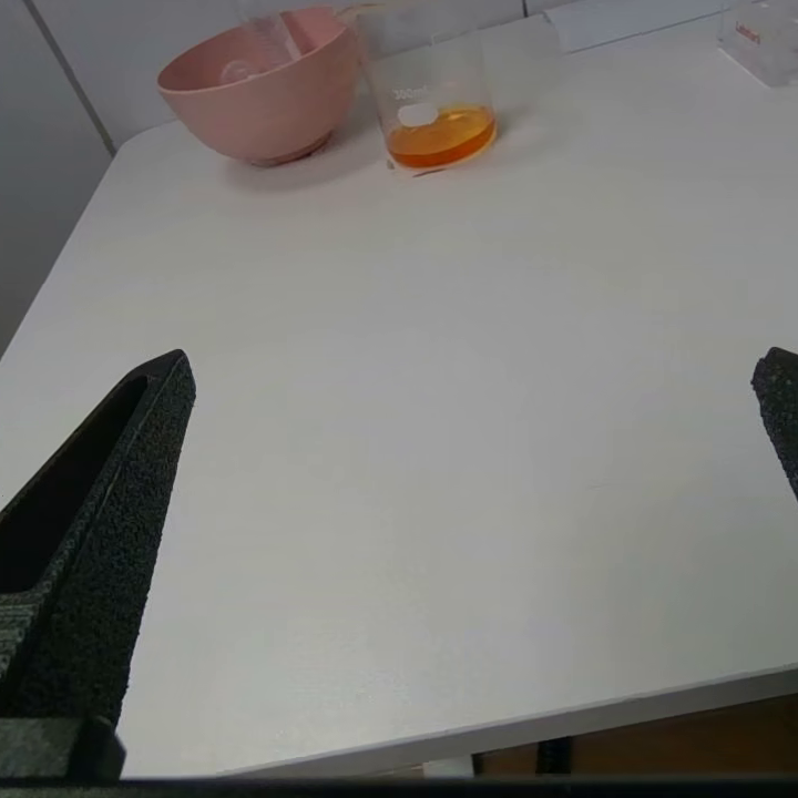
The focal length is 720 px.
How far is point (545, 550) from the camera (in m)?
0.243
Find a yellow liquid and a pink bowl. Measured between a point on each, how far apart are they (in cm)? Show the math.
Yellow liquid: at (431, 145), depth ~ 45.0 cm
Pink bowl: at (264, 120), depth ~ 47.7 cm
Gap across the image ~ 11.5 cm
Depth gap = 47.7 - 45.0 = 2.7 cm
Total distance = sqrt(gap across the image**2 + depth gap**2) = sqrt(11.5**2 + 2.7**2) = 11.8 cm
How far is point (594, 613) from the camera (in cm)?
22.2
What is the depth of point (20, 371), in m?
0.411
